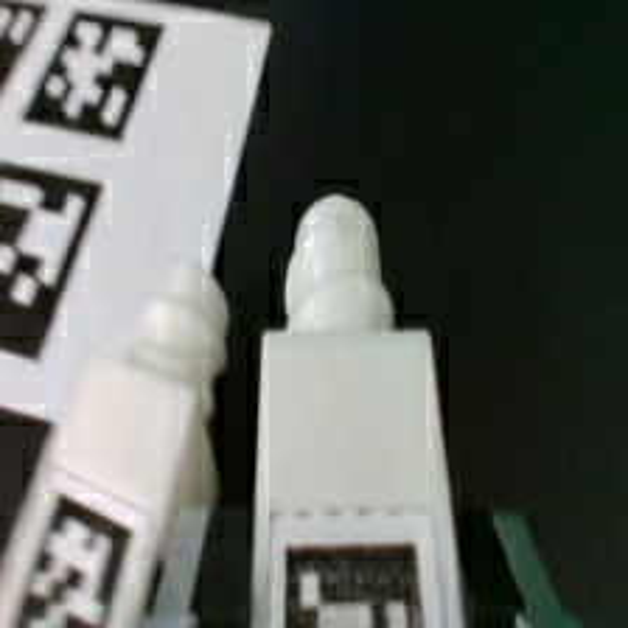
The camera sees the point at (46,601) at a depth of 9.2 cm.
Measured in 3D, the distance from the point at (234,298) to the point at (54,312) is 6.2 cm.
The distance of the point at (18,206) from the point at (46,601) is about 11.7 cm.
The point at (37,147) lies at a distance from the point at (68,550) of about 13.0 cm.
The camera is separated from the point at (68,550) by 9.6 cm.
